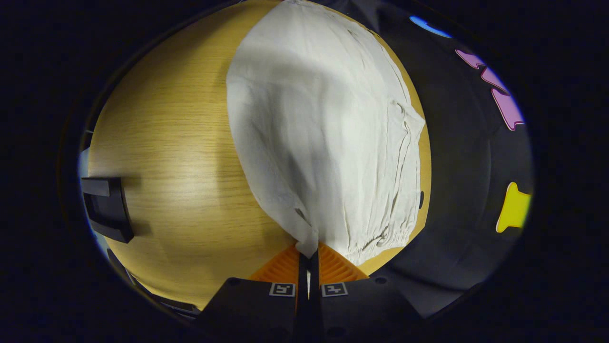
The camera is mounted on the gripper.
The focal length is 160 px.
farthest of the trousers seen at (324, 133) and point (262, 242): The trousers seen at (324, 133)
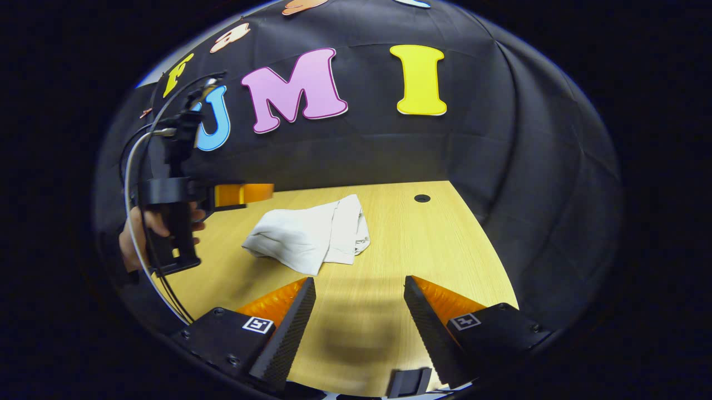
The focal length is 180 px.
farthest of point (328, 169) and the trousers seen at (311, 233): Point (328, 169)
